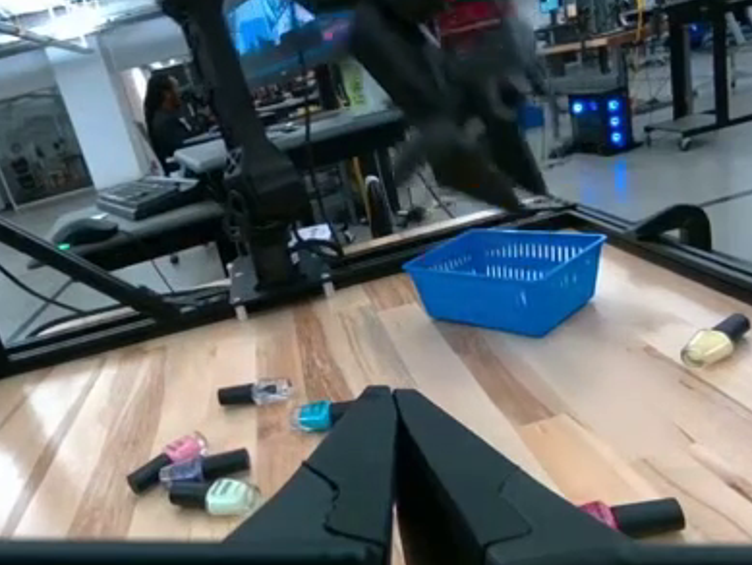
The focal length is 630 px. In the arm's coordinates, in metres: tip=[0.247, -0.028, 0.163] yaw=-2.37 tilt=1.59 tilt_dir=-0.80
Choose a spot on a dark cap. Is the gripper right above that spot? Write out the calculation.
Dark cap: at (188, 494)
Spot straight below the gripper: below the picture
Gap right in the picture ≈ -0.152 m
Gap up in the picture ≈ 0.248 m
Picture right, in the arm's axes = (cos(yaw), sin(yaw)) = (cos(-2.37), sin(-2.37)) = (-0.717, -0.697)
Picture up, in the arm's axes = (-sin(yaw), cos(yaw)) = (0.697, -0.717)
Move = gap right × picture right + gap up × picture up = -0.152 × (-0.717, -0.697) + 0.248 × (0.697, -0.717) = (0.282, -0.072) m
New position = tip + move = (0.247, -0.028) + (0.282, -0.072) = (0.529, -0.100) m
Distance to move = √(0.282² + (-0.072)²) = 0.291 m
Lined up (within 0.02 m)? 0.291 ≥ 0.02, so no
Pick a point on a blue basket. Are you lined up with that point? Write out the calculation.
Blue basket: at (507, 281)
Spot straight below the gripper: below the picture
Gap right in the picture ≈ 0.100 m
Gap up in the picture ≈ 0.383 m
Picture right, in the arm's axes = (cos(yaw), sin(yaw)) = (cos(-2.37), sin(-2.37)) = (-0.717, -0.697)
Picture up, in the arm's axes = (-sin(yaw), cos(yaw)) = (0.697, -0.717)
Move = gap right × picture right + gap up × picture up = 0.100 × (-0.717, -0.697) + 0.383 × (0.697, -0.717) = (0.195, -0.344) m
New position = tip + move = (0.247, -0.028) + (0.195, -0.344) = (0.442, -0.372) m
Distance to move = √(0.195² + (-0.344)²) = 0.395 m
Lined up (within 0.02 m)? 0.395 ≥ 0.02, so no
